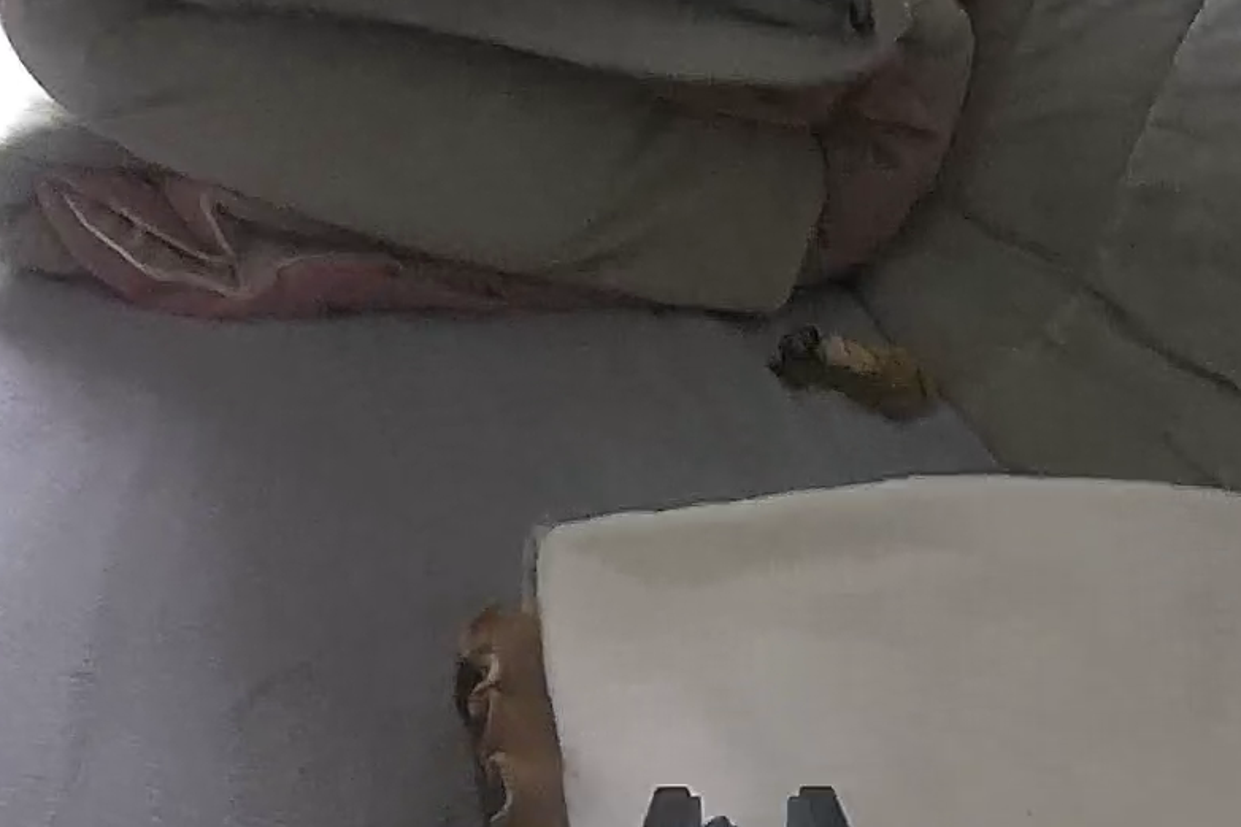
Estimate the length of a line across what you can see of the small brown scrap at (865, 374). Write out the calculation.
True span ≈ 8.4 cm
Edges: (776, 348), (937, 396)
Span in the image = √((937 − 776)² + (396 − 348)²) = 168 px
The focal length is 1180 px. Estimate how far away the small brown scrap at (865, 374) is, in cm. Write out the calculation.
Distance = focal length × true span / span in the image = 1180 × 8.4 / 168 = 59.0 cm
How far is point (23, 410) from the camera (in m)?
0.423
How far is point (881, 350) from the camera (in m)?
0.578
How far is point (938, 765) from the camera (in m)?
0.224
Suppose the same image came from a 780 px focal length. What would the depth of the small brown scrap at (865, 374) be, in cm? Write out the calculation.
Distance = focal length × true span / span in the image = 780 × 8.4 / 168 = 39.0 cm
